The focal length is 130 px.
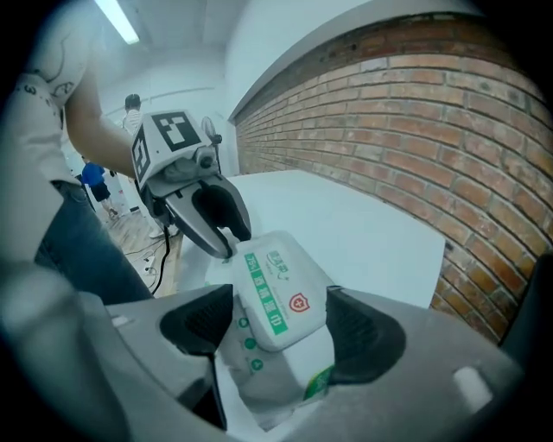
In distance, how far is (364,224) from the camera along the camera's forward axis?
0.962ft

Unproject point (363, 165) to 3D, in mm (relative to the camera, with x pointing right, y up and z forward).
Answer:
(331, 218, 434)

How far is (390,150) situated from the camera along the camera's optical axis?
1.069ft

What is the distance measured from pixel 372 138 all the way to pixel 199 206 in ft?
1.852

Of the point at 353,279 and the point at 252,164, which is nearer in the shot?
the point at 353,279

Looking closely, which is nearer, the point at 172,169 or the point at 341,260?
the point at 172,169

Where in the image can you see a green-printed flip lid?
[281, 289]

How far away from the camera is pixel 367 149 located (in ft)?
1.304

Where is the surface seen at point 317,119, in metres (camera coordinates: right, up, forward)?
(0.200, 0.521, 0.554)

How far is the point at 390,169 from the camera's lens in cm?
34.7

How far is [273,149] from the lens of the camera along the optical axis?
1.042 m

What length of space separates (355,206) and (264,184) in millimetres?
371

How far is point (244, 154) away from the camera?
6.223 feet

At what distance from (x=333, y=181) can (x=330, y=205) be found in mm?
283

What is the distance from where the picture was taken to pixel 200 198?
0.171 meters

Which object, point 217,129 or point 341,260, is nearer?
point 341,260

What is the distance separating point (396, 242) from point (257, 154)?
1.493m

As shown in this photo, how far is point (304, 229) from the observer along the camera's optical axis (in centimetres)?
28.6
